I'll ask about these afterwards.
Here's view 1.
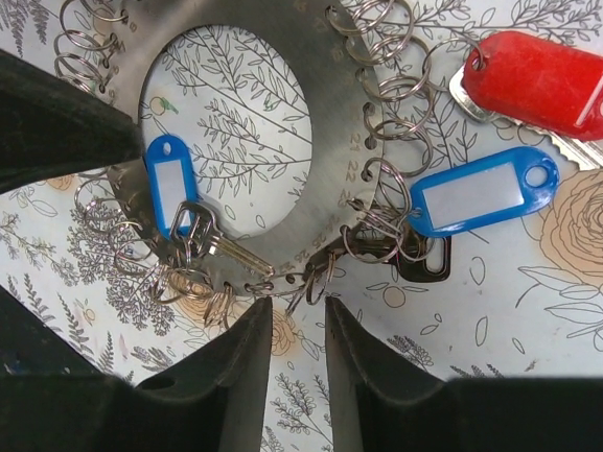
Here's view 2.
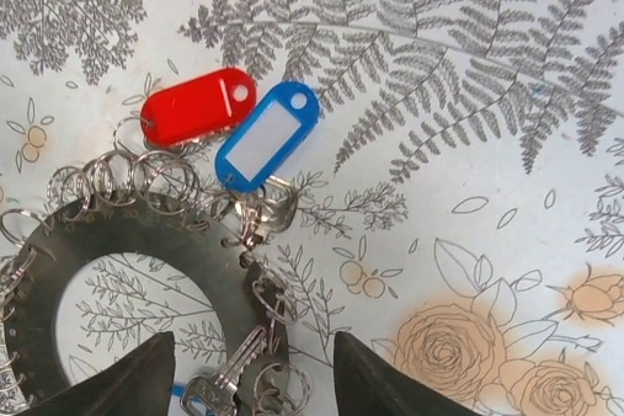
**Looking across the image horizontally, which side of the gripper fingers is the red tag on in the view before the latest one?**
Right.

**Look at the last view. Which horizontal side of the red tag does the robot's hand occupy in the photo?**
Right.

